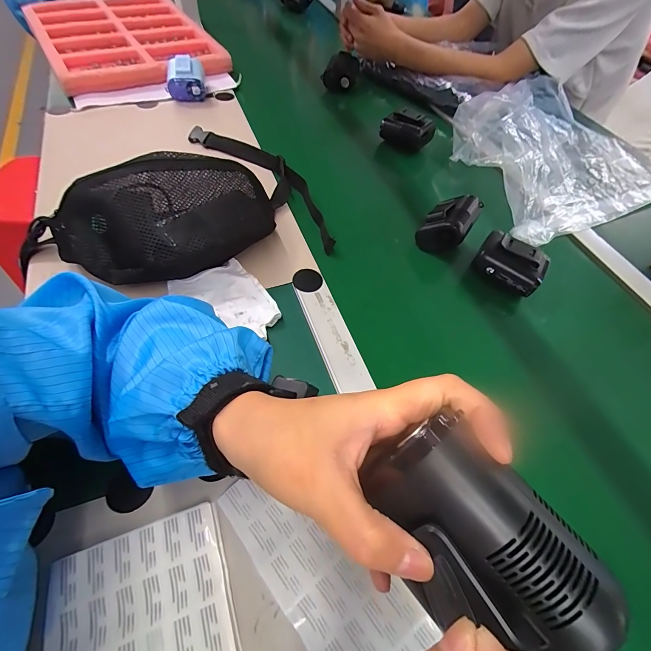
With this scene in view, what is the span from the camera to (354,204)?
1.050m

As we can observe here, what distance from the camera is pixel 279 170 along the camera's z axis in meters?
0.559

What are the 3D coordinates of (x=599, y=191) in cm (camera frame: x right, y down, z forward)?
(48.0, -23.4, 58.6)

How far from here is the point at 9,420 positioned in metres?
0.172

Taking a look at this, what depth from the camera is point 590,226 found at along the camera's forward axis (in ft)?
1.812

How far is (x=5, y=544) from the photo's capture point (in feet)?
0.553

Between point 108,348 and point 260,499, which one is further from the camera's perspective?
point 260,499

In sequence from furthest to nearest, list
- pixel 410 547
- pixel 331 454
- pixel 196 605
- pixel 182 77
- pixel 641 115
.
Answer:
pixel 641 115 > pixel 182 77 > pixel 196 605 > pixel 331 454 > pixel 410 547

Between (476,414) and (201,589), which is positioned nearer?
(476,414)

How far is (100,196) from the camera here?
0.364 metres

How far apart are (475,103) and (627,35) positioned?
0.530m

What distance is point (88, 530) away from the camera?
0.270 meters

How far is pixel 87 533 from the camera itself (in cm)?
26.8

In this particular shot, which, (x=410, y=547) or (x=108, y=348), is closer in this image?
(x=410, y=547)

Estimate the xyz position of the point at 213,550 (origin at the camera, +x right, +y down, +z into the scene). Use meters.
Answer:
(-0.087, 0.175, 0.260)

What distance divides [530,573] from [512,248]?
0.401 meters

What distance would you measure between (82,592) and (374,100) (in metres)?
0.977

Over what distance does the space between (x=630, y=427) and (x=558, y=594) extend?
48.6cm

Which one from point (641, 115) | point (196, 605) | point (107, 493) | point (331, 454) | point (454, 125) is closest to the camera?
point (331, 454)

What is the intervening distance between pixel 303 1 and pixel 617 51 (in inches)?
36.54

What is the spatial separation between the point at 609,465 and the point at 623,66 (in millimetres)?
1031

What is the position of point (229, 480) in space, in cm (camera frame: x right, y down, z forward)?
(-8.5, 13.6, 29.4)

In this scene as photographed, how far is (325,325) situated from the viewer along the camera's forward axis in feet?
1.307
